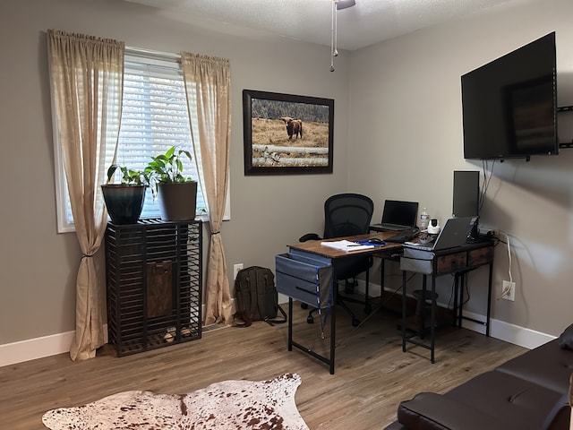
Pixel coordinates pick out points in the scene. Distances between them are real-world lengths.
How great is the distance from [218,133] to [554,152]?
94.7 inches

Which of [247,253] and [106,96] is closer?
[106,96]

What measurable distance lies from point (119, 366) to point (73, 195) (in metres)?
1.20

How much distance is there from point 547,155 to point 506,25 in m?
1.08

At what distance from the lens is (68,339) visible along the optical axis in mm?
3066

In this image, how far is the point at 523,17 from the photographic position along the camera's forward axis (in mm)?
3045

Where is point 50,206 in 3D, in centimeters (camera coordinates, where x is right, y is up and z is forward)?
(-163, 6, 294)

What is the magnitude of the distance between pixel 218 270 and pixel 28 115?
1.78m

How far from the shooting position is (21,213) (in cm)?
285

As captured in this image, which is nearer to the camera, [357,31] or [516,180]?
[516,180]

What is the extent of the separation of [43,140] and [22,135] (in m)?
0.12

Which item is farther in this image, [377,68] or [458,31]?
[377,68]

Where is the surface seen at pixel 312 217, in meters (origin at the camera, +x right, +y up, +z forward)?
(0.26, -0.02, 4.32)

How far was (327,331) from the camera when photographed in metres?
3.49

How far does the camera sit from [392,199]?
413cm

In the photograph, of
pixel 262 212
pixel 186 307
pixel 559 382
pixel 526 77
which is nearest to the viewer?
pixel 559 382

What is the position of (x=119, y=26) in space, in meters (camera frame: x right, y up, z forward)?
(-1.22, 1.37, 3.10)

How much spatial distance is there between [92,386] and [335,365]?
1545 mm

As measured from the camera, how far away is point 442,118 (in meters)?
3.62

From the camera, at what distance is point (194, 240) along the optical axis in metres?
3.41

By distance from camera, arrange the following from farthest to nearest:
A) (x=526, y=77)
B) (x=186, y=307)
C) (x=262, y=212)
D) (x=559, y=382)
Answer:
(x=262, y=212) > (x=186, y=307) > (x=526, y=77) > (x=559, y=382)

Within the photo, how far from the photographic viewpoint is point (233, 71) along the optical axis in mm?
3648

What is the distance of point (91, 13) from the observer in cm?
299
